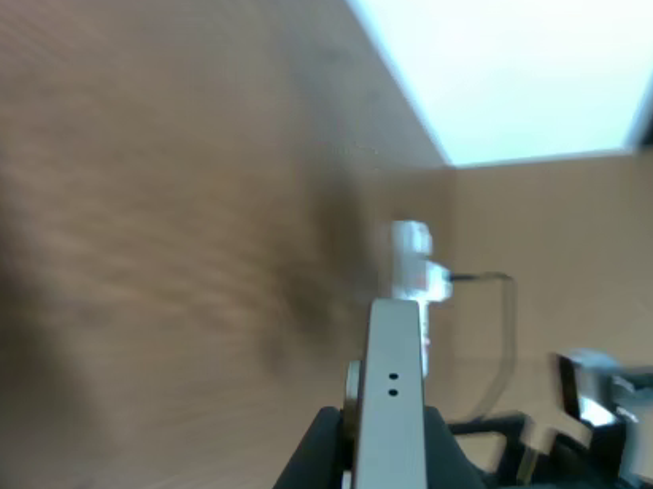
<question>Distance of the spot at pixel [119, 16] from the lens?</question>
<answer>26.0 centimeters or so.</answer>
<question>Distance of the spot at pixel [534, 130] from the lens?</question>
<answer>91.1 centimeters or so.</answer>
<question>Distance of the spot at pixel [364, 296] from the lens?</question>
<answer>57.5 centimeters or so.</answer>
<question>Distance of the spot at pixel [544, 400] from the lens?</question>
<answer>94.2 centimeters or so.</answer>
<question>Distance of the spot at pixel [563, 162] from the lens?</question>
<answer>101.1 centimeters or so.</answer>
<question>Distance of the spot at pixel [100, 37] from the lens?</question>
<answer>24.8 centimeters or so.</answer>
